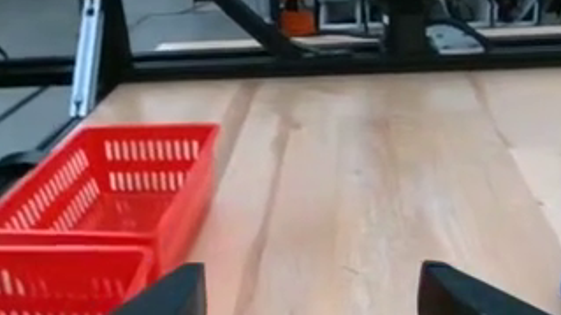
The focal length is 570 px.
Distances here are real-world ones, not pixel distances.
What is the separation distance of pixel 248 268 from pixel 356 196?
112 mm

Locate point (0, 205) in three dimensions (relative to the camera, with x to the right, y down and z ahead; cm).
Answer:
(-16.7, 2.8, 33.0)

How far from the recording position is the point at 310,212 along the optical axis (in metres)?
0.414

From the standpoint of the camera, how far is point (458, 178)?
0.443 m

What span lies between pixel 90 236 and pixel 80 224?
0.400 ft

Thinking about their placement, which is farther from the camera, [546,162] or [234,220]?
[546,162]

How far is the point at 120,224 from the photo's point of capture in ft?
1.371

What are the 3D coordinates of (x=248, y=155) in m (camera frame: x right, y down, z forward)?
(-0.028, -0.001, 0.503)

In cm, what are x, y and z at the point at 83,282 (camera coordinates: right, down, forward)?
(-10.2, 6.5, 28.8)

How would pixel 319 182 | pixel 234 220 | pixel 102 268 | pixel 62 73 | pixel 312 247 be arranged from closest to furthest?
pixel 102 268, pixel 312 247, pixel 234 220, pixel 319 182, pixel 62 73

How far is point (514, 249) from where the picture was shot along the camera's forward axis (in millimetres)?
357

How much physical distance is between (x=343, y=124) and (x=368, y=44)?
19.8 centimetres

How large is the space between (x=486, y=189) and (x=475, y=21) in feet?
6.526

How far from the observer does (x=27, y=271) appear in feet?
0.945

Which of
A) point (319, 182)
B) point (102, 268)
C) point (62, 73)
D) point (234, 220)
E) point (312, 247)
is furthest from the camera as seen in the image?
point (62, 73)

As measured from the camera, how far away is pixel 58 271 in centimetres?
28.7

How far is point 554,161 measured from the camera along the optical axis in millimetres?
459

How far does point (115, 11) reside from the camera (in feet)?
2.233

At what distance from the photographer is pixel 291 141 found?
525 mm

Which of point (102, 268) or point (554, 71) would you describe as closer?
point (102, 268)

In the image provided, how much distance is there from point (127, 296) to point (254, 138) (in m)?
0.296

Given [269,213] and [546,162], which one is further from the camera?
[546,162]

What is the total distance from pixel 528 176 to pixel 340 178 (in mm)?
141
